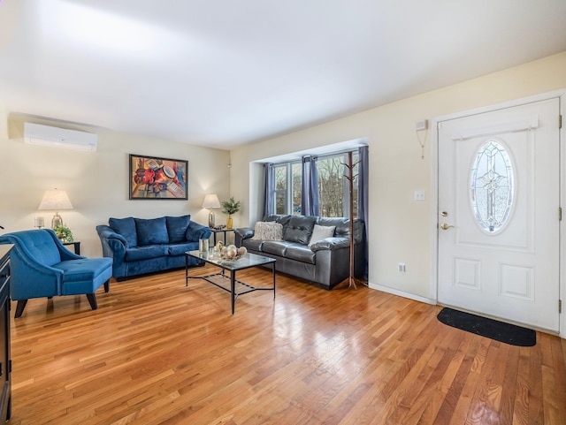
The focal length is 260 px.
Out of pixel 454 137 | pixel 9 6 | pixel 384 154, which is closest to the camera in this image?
pixel 9 6

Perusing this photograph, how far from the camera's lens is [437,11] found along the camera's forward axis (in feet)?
5.90

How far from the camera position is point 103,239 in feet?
13.4

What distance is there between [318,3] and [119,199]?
179 inches

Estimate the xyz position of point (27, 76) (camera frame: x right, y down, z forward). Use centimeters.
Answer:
(-260, -139, 267)

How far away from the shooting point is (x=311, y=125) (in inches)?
172

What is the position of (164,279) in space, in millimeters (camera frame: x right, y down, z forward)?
(-1812, 1024, 4000)

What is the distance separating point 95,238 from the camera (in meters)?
4.51

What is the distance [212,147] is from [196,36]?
4.02 m

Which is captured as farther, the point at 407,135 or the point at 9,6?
the point at 407,135

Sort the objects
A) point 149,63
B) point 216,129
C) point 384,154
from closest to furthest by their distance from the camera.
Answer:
point 149,63 → point 384,154 → point 216,129

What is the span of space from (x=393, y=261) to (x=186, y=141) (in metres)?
4.51

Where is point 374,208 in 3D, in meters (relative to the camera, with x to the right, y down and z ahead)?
(1.26, -0.05, 3.62)

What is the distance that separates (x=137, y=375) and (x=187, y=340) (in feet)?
1.60

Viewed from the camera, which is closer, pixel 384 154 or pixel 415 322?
pixel 415 322

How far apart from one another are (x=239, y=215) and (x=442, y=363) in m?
4.84

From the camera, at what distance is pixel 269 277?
4207mm

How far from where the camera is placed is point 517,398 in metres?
1.59

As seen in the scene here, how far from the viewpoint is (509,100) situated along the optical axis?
8.30 ft

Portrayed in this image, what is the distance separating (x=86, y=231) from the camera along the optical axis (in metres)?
4.43

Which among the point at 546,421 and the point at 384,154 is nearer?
the point at 546,421

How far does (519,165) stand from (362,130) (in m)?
1.81

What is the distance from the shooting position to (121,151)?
475 centimetres
